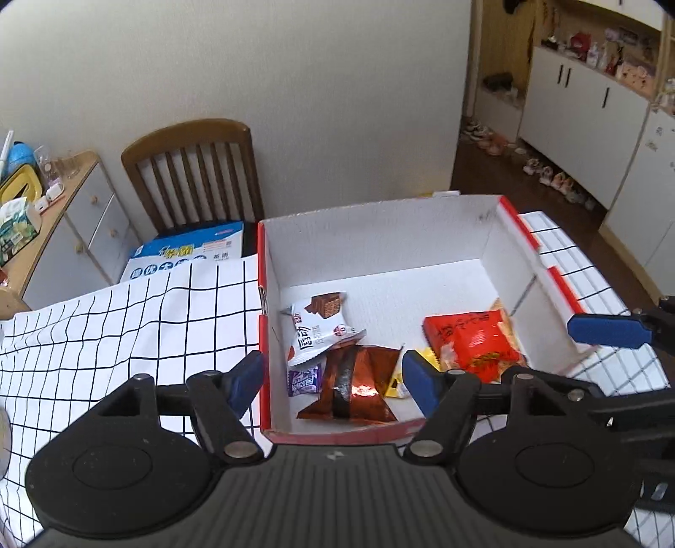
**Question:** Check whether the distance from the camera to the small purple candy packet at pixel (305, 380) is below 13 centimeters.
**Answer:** no

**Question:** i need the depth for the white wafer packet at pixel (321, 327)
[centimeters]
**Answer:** approx. 30.1 centimeters

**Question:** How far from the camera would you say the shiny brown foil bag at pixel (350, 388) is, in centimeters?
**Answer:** approx. 25.2 centimeters

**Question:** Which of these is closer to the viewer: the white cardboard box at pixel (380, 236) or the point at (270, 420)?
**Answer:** the point at (270, 420)

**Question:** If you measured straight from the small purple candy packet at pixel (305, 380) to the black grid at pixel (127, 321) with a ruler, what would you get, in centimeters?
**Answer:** approx. 26.7 centimeters

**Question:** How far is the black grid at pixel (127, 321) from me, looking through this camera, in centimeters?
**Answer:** approx. 36.2 centimeters

